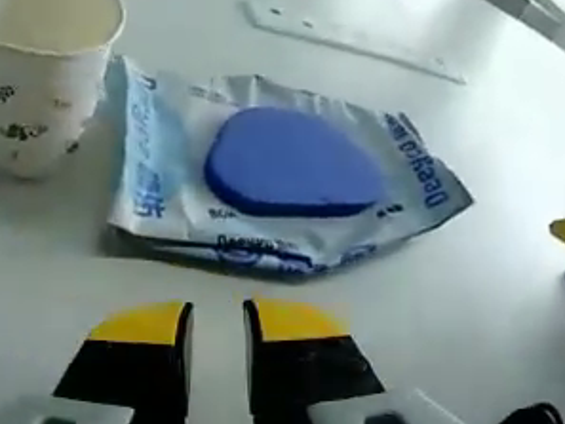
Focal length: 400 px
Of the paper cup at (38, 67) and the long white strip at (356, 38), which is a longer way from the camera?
the long white strip

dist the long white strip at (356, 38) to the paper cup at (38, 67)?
approx. 35.7 cm

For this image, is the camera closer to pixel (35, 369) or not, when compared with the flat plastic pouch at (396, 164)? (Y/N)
Y

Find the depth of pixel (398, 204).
approx. 24.6 cm

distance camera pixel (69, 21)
approx. 14.6 cm

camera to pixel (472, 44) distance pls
approx. 60.1 cm

